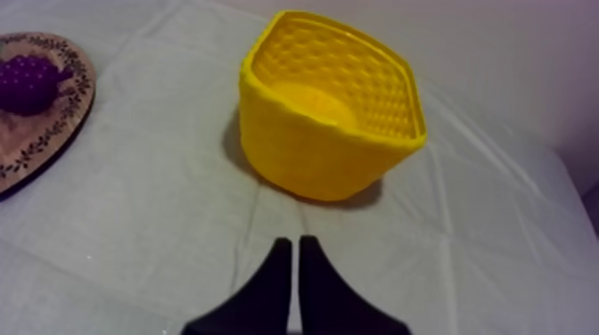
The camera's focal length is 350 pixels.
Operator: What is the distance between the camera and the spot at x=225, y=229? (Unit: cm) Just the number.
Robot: 29.0
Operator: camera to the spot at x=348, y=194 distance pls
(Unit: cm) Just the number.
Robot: 34.1
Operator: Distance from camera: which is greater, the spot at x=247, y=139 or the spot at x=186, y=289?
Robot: spot at x=247, y=139
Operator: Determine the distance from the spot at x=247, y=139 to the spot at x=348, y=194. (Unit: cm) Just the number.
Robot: 11.3
